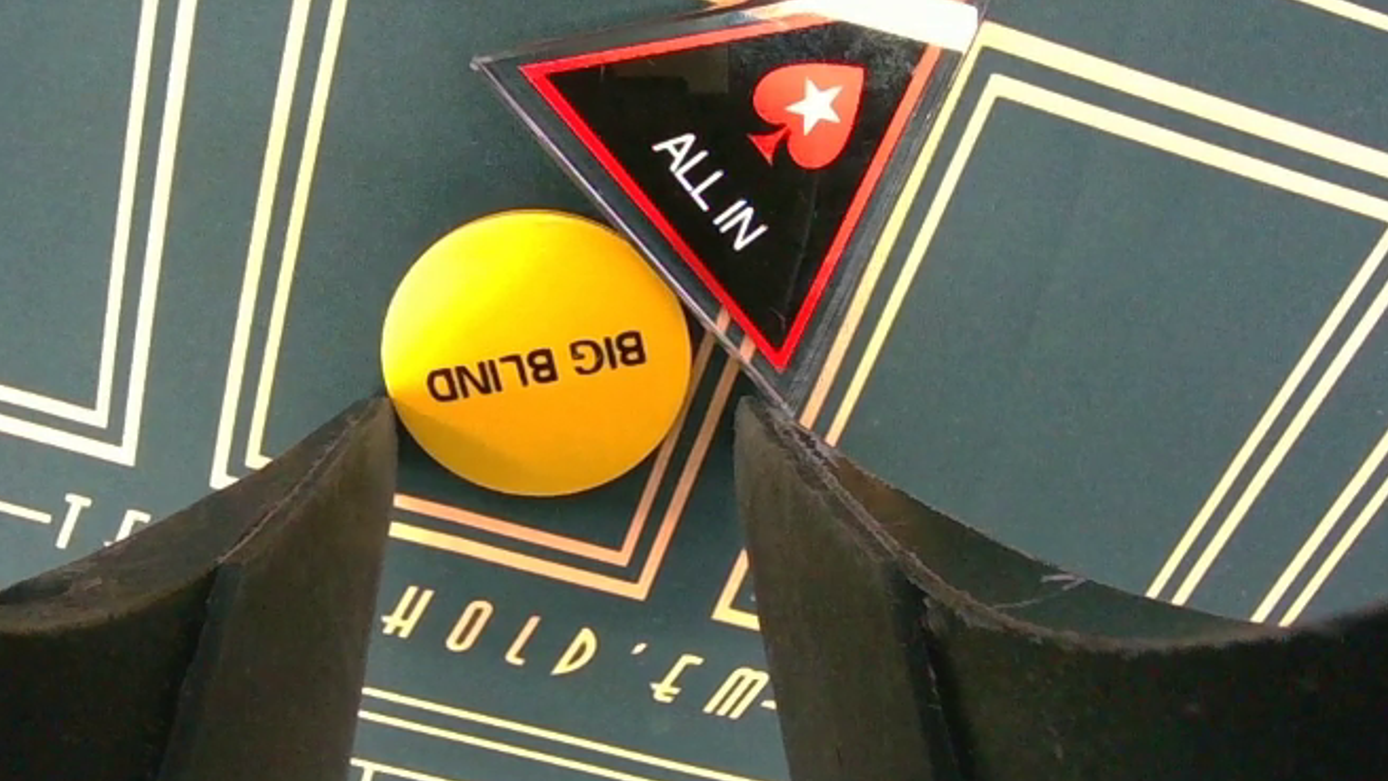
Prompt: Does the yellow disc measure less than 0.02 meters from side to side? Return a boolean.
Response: false

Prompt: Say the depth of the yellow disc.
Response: Somewhere near 0.140 meters.

